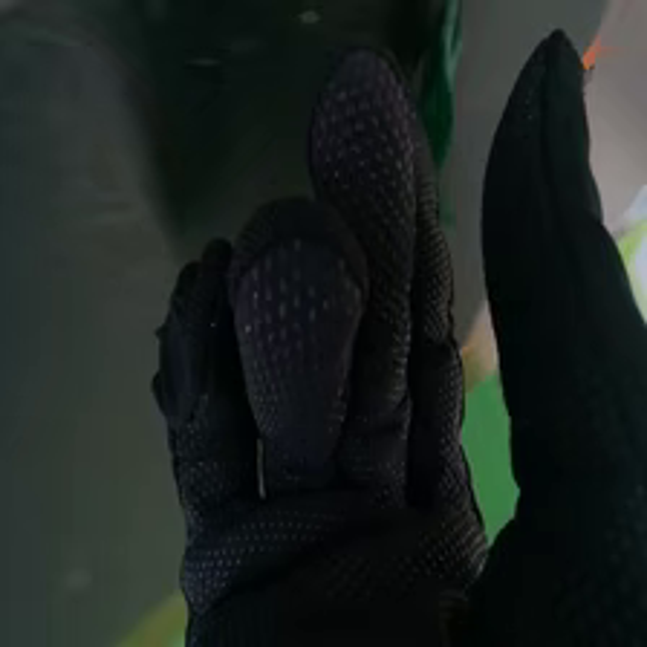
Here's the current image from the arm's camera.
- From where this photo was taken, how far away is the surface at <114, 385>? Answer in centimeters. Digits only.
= 15.0
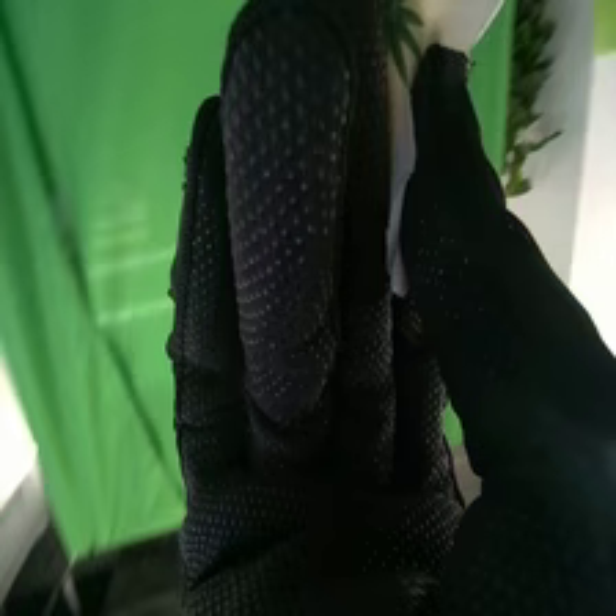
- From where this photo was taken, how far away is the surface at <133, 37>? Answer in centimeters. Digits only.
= 98.5
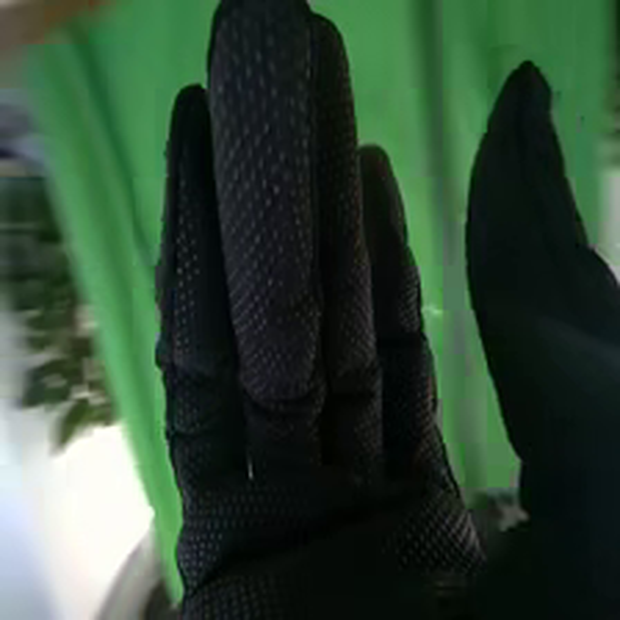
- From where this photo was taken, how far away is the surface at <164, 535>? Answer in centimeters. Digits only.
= 136.6
